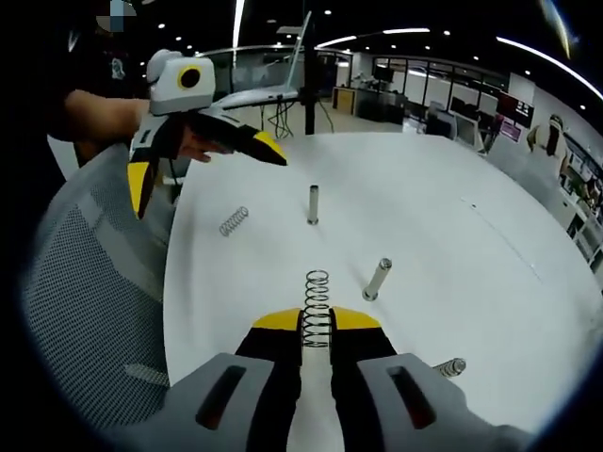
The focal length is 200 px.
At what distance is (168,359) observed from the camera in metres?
0.123

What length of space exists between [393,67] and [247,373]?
696.3cm

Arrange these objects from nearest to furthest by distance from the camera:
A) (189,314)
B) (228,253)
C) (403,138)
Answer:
1. (189,314)
2. (228,253)
3. (403,138)

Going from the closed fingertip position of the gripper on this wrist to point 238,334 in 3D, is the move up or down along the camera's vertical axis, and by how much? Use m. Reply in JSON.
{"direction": "down", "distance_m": 0.046}

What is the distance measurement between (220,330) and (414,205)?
0.355 metres

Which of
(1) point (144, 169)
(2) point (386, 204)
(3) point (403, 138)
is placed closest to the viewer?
(1) point (144, 169)

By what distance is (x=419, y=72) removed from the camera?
156.73 inches

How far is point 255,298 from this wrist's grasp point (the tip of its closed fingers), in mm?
93

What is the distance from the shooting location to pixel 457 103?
9.950 ft

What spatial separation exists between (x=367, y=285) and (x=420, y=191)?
0.282m

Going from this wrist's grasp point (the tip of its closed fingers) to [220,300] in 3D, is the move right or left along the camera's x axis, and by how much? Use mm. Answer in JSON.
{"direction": "left", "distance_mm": 100}

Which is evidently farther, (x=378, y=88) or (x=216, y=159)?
(x=378, y=88)

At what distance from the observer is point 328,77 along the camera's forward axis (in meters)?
4.909

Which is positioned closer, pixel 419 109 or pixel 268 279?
pixel 268 279

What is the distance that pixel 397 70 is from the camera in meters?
4.359

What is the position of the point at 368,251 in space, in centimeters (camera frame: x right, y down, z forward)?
(7.5, 3.8, 24.7)

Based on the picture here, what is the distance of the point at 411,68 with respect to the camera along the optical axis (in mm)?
4090

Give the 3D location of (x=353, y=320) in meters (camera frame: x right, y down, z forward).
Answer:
(0.022, 0.049, 0.089)

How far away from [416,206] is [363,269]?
0.187 meters

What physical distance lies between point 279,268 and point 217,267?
0.254 ft

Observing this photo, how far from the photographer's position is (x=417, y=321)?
6.69 inches

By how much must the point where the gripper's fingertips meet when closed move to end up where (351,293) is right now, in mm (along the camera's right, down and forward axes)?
(40, 15, 76)

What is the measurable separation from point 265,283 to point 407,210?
0.260m

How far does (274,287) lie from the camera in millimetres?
204

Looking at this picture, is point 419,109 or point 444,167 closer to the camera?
point 444,167

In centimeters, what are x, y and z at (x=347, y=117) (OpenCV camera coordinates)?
(94.6, -269.3, 457.9)

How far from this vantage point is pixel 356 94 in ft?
14.020
